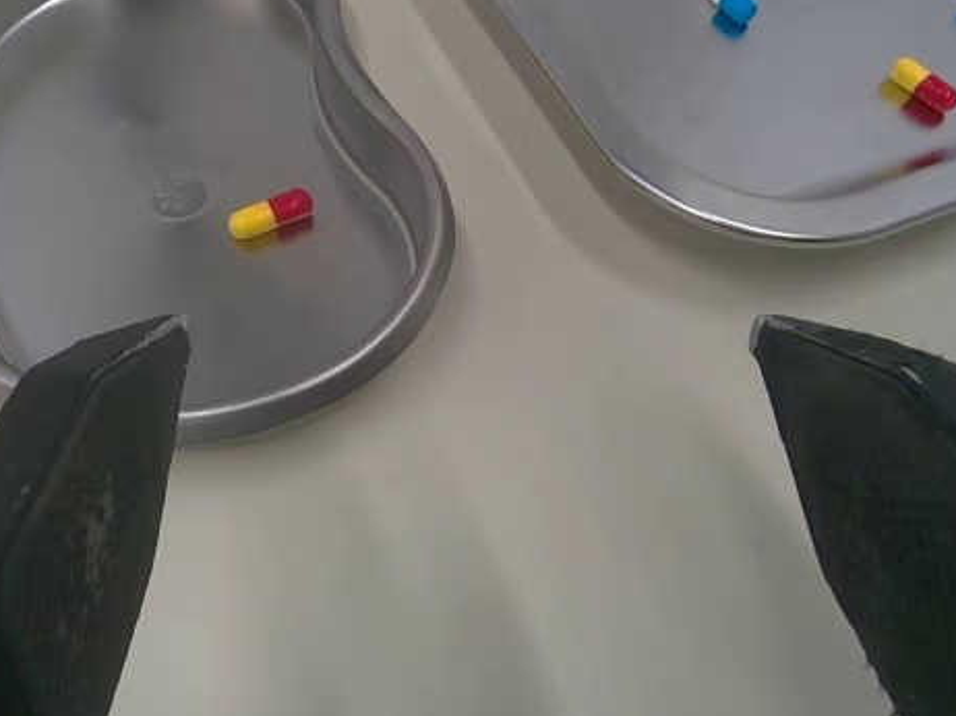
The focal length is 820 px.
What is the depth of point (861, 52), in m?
0.245
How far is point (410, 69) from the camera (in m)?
0.235
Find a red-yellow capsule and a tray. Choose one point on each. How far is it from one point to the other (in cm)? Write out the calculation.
Red-yellow capsule: pixel (292, 203), depth ≈ 19.7 cm
Tray: pixel (133, 69), depth ≈ 22.9 cm
Difference in the image plane ≈ 6.4 cm
Depth difference = 22.9 - 19.7 = 3.2 cm
Total distance = sqrt(difference in the image plane^2 + depth difference^2) = sqrt(6.4^2 + 3.2^2) = 7.2 cm
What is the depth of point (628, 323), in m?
0.187
